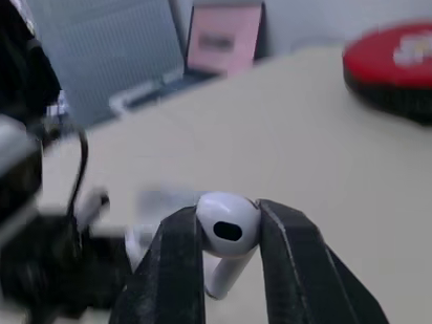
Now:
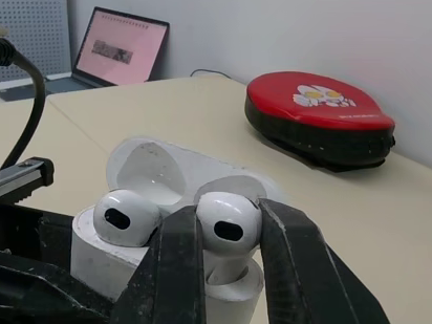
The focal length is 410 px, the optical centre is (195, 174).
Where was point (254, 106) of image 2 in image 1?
[351, 76]
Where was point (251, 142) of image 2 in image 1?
[353, 112]
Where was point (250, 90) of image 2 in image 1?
[345, 59]
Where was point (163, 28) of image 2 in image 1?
[258, 9]
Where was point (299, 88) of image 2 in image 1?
[401, 44]
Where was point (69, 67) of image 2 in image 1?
[181, 63]
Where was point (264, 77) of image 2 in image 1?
[361, 40]
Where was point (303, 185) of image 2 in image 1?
[411, 152]
